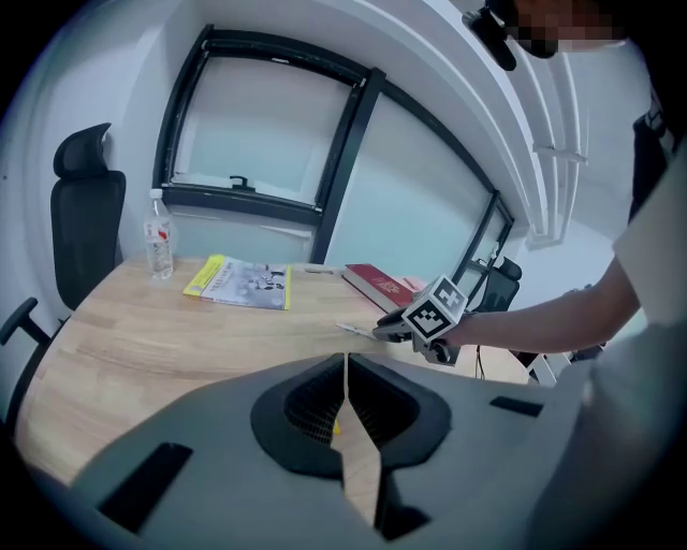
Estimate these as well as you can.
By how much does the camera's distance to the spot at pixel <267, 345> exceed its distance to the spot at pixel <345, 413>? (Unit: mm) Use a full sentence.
Taking the spot at pixel <345, 413> as the reference, the spot at pixel <267, 345> is farther away by 67mm.
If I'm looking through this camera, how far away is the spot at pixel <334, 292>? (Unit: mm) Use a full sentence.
The camera sees the spot at pixel <334, 292> at a depth of 530mm.
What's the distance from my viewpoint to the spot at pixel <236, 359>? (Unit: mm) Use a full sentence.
Along the camera's viewing axis, the spot at pixel <236, 359> is 232mm out.
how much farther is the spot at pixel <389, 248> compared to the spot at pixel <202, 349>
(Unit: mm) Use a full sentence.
The additional distance from the camera to the spot at pixel <389, 248>, beyond the spot at pixel <202, 349>, is 1033mm.
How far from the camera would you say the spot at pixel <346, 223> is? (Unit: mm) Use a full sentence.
The image puts the spot at pixel <346, 223> at a depth of 1026mm.
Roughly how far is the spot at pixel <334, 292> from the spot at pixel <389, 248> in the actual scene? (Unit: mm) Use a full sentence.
A straight line from the spot at pixel <334, 292> to the spot at pixel <389, 248> would be 859mm long.
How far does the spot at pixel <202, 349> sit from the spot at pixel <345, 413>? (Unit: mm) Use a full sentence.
The distance separating the spot at pixel <345, 413> and the spot at pixel <202, 349> is roughly 269mm.
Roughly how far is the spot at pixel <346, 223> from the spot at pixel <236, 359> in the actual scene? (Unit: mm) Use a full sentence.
As the crow flies, the spot at pixel <346, 223> to the spot at pixel <236, 359> is 948mm.
